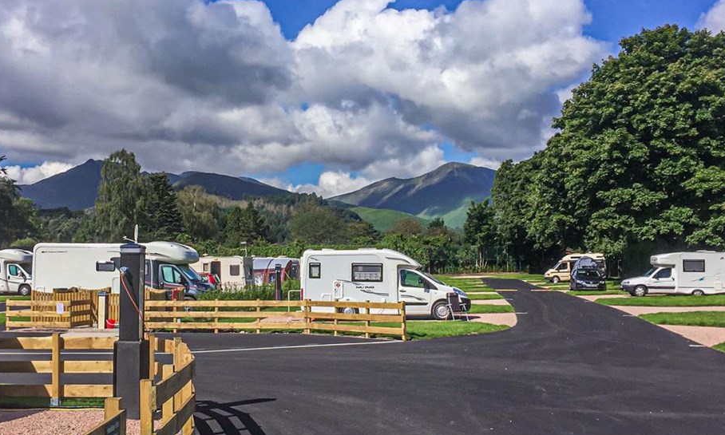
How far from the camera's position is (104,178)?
248 ft

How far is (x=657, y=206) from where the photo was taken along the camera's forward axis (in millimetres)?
35436

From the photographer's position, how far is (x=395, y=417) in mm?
8653

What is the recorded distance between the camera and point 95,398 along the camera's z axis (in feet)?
32.2

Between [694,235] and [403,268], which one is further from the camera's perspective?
[694,235]

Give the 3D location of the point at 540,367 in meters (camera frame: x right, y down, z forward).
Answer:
(3.45, 2.90, 12.60)

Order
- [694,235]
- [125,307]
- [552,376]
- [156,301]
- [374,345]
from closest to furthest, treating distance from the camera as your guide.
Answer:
[125,307], [552,376], [374,345], [156,301], [694,235]

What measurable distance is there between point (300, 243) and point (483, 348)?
4350 centimetres

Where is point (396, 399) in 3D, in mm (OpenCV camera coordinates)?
(510, 2734, 9786)

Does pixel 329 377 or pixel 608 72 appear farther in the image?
pixel 608 72

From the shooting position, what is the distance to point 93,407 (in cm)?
918

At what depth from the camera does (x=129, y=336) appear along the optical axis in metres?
8.46

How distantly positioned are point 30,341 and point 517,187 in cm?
5668

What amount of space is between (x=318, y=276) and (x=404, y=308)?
219 inches

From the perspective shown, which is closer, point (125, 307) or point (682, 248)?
point (125, 307)

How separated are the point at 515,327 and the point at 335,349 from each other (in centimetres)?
643

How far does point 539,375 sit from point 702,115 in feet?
90.5

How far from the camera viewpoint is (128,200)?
2997 inches

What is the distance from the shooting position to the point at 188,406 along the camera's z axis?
20.3 feet

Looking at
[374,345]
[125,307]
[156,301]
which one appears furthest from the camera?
[156,301]

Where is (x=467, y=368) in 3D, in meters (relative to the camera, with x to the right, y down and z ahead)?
(2.02, 2.90, 12.52)

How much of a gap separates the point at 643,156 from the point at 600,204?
15.1ft

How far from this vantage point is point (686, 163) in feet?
112
